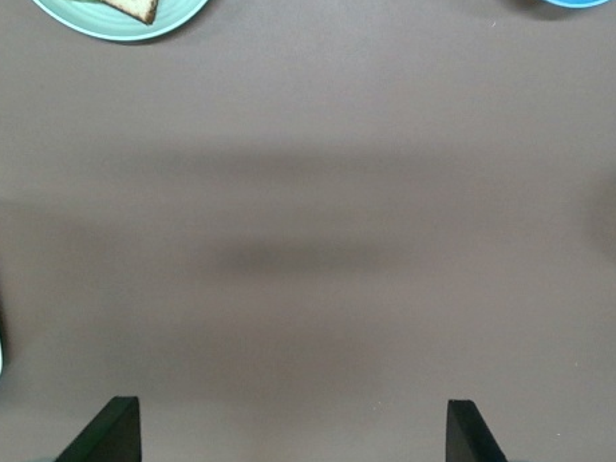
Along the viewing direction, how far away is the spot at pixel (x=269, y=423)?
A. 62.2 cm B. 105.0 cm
A
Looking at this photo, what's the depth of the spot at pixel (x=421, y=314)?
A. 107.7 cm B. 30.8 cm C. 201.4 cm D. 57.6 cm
D
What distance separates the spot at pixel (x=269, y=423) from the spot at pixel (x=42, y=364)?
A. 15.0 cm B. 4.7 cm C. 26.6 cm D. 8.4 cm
C
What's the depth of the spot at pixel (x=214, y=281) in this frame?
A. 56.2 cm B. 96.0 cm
A
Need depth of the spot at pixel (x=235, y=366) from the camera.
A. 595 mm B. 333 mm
A
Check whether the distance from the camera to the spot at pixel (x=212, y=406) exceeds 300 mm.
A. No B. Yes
B
